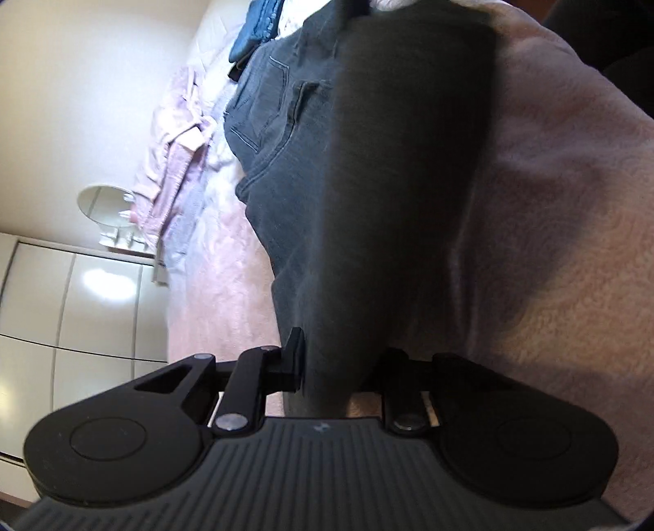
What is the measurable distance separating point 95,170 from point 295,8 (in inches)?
67.56

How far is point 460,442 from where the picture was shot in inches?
2.13

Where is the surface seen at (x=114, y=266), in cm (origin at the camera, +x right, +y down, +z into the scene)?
(-170.8, -3.4, 209.5)

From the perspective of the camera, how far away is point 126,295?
206.5 centimetres

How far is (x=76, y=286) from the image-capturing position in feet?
6.10

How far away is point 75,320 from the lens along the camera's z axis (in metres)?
1.76

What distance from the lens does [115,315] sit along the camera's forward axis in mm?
1957

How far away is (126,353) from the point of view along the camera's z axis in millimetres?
1882

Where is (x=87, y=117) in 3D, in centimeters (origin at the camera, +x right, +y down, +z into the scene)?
(-131.1, -85.7, 116.2)

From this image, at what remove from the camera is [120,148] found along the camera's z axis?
139.6 centimetres

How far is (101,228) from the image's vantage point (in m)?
1.87

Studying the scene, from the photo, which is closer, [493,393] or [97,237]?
[493,393]

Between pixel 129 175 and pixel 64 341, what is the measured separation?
4.437 ft

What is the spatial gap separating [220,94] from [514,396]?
1099mm

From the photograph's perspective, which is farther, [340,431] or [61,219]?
[61,219]

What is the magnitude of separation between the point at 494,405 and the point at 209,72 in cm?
127.3

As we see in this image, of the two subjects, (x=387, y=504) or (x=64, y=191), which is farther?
(x=64, y=191)
